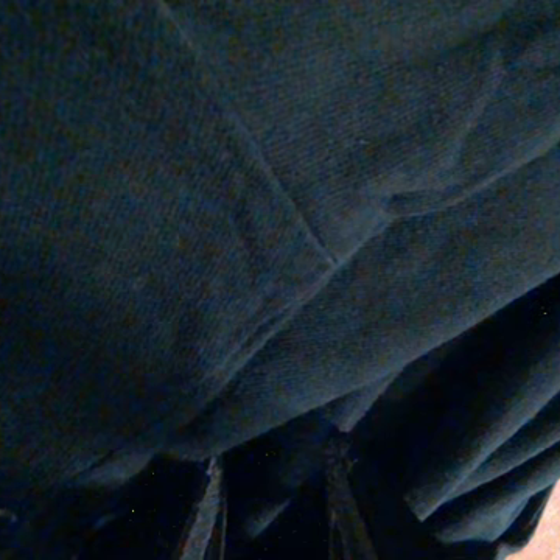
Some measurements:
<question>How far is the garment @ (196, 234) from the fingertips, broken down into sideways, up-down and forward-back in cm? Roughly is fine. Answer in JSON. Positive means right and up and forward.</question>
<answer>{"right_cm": -1, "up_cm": 5, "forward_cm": -1}</answer>
